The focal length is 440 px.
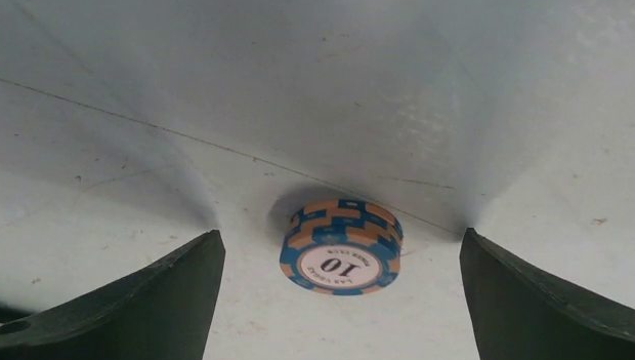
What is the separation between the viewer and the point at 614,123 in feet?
0.35

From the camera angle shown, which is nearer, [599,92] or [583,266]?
[599,92]

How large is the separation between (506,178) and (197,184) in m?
0.09

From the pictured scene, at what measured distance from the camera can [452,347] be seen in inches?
8.75

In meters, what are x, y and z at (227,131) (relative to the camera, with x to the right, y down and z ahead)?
(-0.024, -0.013, 0.122)

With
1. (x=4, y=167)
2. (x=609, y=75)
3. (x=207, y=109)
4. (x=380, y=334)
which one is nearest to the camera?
(x=609, y=75)

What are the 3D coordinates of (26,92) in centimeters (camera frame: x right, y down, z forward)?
(-7.5, -2.2, 11.9)

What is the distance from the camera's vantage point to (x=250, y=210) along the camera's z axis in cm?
14.8

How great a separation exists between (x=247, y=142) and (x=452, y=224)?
0.235 ft

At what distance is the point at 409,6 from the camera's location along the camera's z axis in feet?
0.30

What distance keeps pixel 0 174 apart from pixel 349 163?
11.2 cm

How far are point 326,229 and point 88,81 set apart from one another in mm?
74

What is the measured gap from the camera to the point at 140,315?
0.09 m

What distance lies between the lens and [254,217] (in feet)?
0.50

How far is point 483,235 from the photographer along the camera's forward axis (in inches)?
5.79

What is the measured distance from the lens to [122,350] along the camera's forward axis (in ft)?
0.28

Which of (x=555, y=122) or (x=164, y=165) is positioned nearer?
(x=555, y=122)

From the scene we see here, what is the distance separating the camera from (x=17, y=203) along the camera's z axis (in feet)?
0.52

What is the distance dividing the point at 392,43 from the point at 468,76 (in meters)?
0.02

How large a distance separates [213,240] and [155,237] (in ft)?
0.12

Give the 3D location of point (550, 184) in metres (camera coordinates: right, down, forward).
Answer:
(0.069, 0.001, 0.125)

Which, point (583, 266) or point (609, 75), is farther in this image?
point (583, 266)

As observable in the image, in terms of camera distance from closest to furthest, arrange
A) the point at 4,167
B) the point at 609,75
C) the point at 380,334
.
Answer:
the point at 609,75 < the point at 4,167 < the point at 380,334
